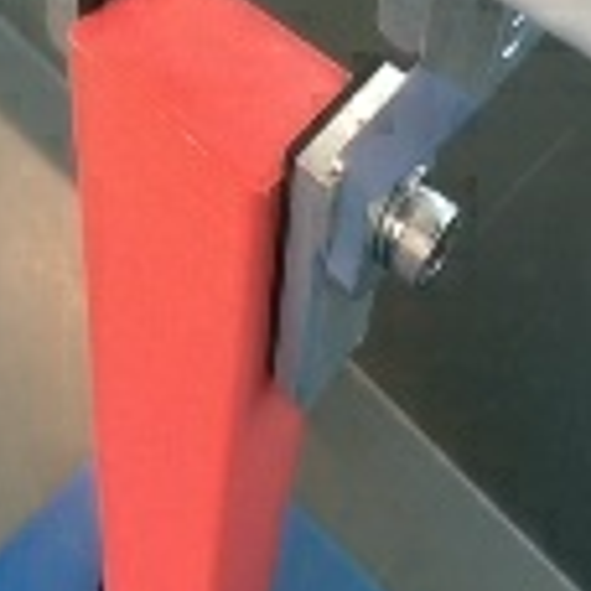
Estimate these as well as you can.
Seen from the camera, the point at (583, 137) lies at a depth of 28.0 centimeters.
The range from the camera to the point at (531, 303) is 30.0 centimeters.
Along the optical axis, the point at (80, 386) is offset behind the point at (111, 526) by 13.7 centimeters.
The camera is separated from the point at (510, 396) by 31.1 centimeters.
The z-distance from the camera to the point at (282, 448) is 15.9 centimeters.
